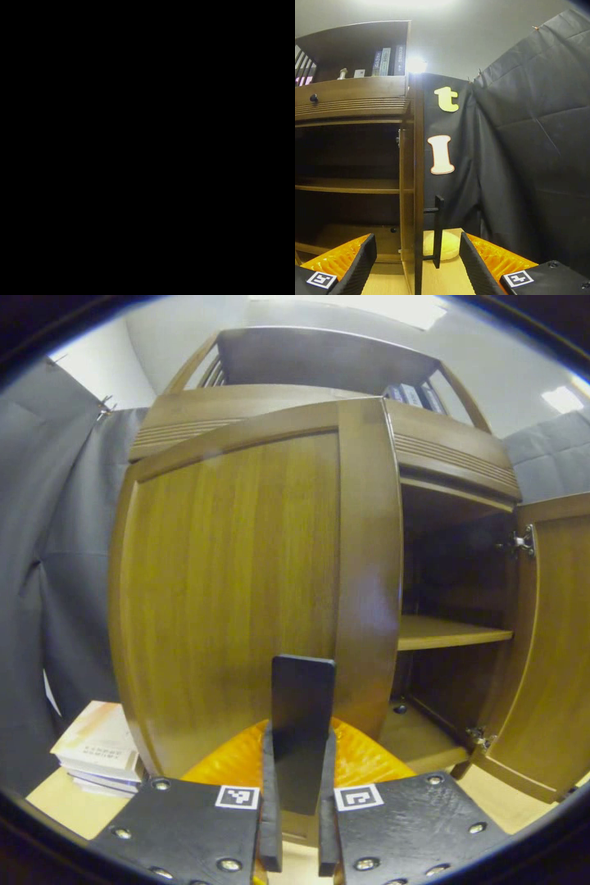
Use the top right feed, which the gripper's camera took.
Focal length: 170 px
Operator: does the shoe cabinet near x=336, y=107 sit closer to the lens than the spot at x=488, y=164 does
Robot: Yes.
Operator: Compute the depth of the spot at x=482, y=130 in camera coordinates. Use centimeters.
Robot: 117.1
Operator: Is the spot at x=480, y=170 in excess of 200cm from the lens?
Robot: No.
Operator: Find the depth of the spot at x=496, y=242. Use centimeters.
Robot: 77.7
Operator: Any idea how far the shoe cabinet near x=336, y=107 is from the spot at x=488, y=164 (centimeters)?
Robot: 89.5
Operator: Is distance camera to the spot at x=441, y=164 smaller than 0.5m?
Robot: No.
